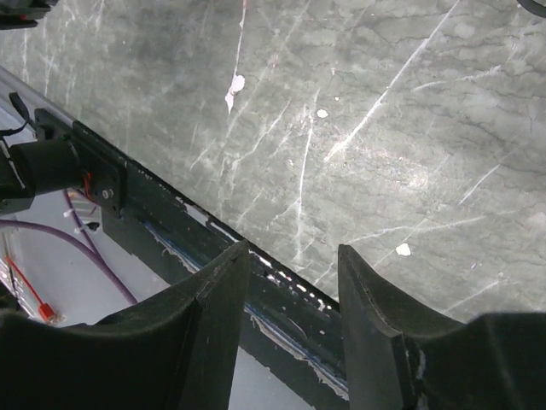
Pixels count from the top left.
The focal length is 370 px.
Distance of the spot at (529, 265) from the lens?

19.2 centimetres, roughly.

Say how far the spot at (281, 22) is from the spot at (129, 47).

Close to 18.7 centimetres.

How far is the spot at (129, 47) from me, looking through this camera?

36.6 centimetres from the camera.

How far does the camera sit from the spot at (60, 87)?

Around 48.2 centimetres.

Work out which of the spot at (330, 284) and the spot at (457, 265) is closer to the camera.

The spot at (457, 265) is the nearer one.

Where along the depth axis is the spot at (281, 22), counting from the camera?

Somewhere near 25.0 centimetres.

